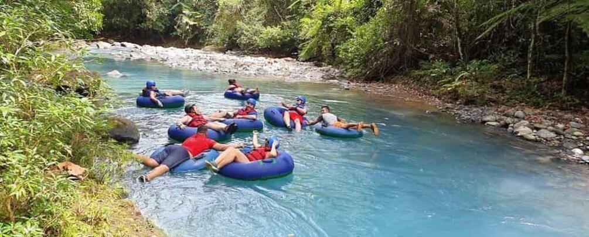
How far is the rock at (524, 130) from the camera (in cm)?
865.6
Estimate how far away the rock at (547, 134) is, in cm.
839.5
